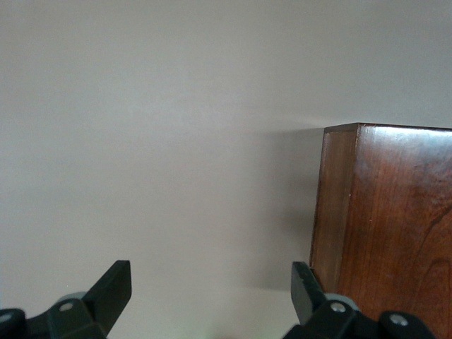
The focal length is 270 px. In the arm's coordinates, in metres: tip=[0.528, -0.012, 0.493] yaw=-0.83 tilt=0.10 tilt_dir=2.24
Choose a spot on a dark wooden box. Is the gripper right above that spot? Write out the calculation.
Dark wooden box: at (385, 219)
Where the gripper would land: (245, 181)
Error right in the picture ≈ 0.230 m
Error up in the picture ≈ -0.039 m
Picture right, in the arm's axes = (cos(yaw), sin(yaw)) = (cos(-0.83), sin(-0.83)) = (0.675, -0.738)
Picture up, in the arm's axes = (-sin(yaw), cos(yaw)) = (0.738, 0.675)
Move = error right × picture right + error up × picture up = 0.230 × (0.675, -0.738) + (-0.039) × (0.738, 0.675) = (0.126, -0.196) m
New position = tip + move = (0.528, -0.012) + (0.126, -0.196) = (0.654, -0.208) m
Distance to move = √(0.126² + (-0.196)²) = 0.233 m
Lined up (within 0.02 m)? 0.233 ≥ 0.02, so no
